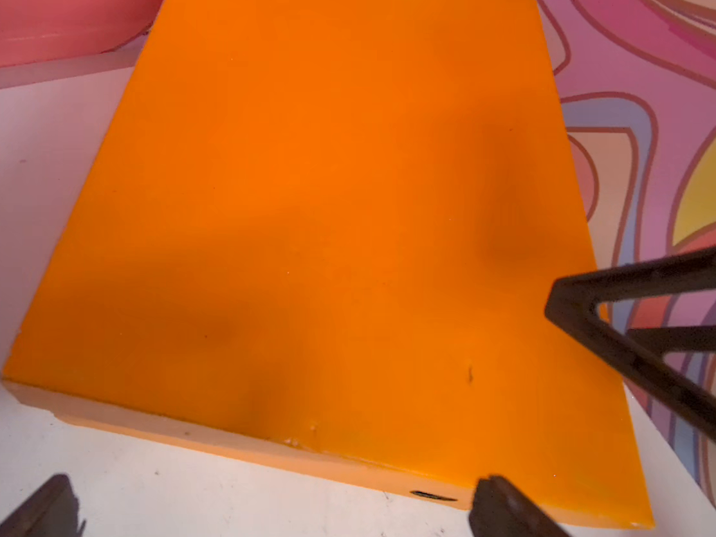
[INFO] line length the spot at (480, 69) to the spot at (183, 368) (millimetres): 250
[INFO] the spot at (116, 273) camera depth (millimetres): 142
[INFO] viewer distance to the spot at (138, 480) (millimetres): 213
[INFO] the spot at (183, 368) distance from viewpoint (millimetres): 141
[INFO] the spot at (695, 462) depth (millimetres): 455
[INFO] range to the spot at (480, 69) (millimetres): 290
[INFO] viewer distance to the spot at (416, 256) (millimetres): 208
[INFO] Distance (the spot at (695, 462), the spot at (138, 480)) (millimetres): 475
